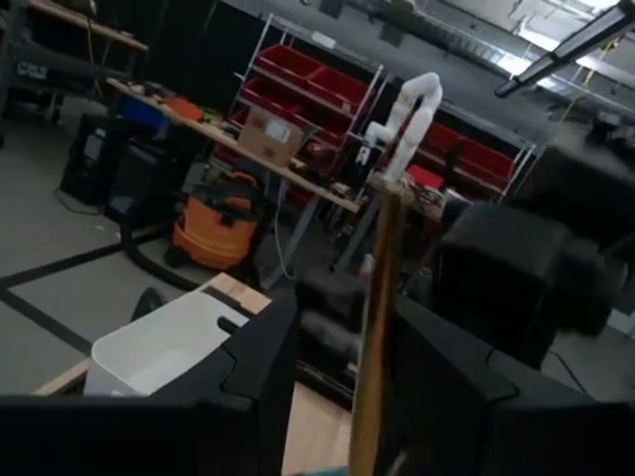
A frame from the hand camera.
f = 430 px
> How would you describe where the white bin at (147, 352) is, relative to the fingers, on all three gripper axes?
[A] right: 18.7 cm, down: 21.9 cm, forward: 30.3 cm
[B] right: 18.7 cm, up: 21.9 cm, forward: 30.3 cm
[C] left: 18.7 cm, down: 21.9 cm, forward: 30.3 cm
[D] left: 18.7 cm, up: 21.9 cm, forward: 30.3 cm
[C]
